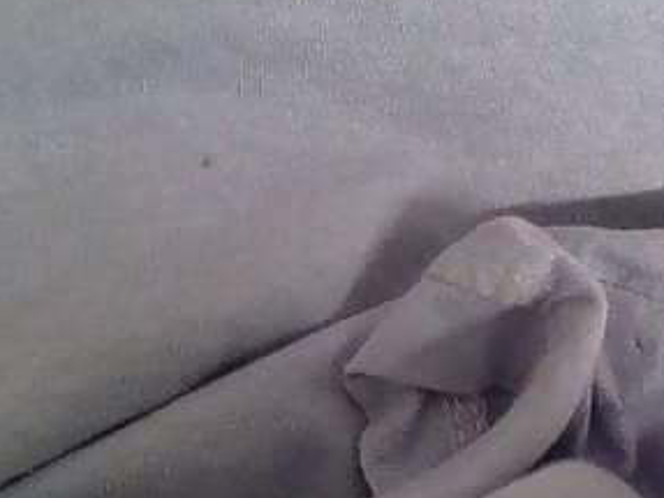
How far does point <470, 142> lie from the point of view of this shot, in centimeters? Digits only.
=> 16.5
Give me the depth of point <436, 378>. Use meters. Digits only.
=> 0.144
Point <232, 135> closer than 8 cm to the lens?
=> No
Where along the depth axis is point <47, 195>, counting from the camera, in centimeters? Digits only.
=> 15.6
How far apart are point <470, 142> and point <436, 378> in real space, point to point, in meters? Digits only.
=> 0.046
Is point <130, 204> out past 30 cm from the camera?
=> No
